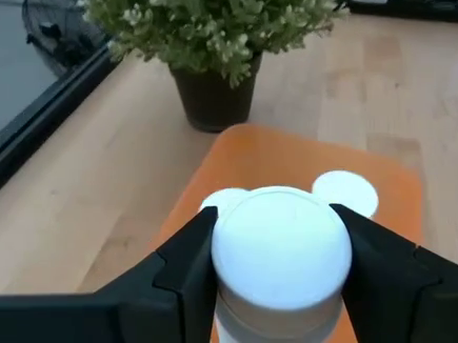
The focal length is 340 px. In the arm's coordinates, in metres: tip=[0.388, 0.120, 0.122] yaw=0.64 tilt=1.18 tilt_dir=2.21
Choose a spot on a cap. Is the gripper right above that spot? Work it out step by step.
Cap: at (279, 246)
Where the gripper would land: (270, 216)
Offset right in the picture ≈ 0.001 m
Offset up in the picture ≈ -0.019 m
Picture right, in the arm's axes = (cos(yaw), sin(yaw)) = (cos(0.64), sin(0.64)) = (0.802, 0.597)
Picture up, in the arm's axes = (-sin(yaw), cos(yaw)) = (-0.597, 0.802)
Move = offset right × picture right + offset up × picture up = 0.001 × (0.802, 0.597) + (-0.019) × (-0.597, 0.802) = (0.012, -0.015) m
Target = tip + move = (0.388, 0.120) + (0.012, -0.015) = (0.400, 0.105) m
Length of the move = √(0.012² + (-0.015)²) = 0.019 m
Lined up (within 0.02 m)? 0.019 < 0.02, so yes
